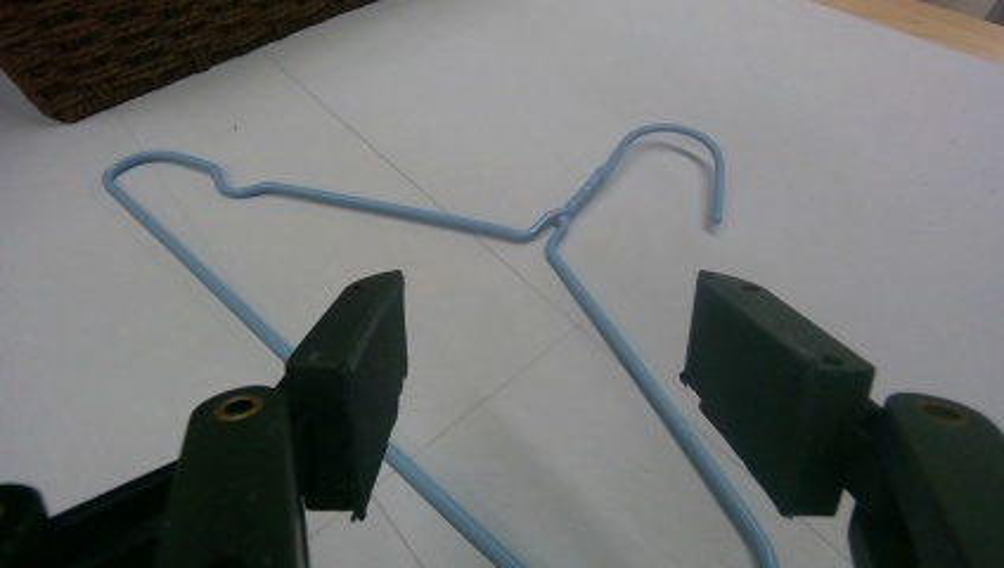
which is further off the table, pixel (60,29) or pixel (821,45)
pixel (60,29)
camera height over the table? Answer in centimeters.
16.7 cm
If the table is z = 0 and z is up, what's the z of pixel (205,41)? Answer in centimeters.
1.7 cm
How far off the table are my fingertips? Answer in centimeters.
7.3 cm
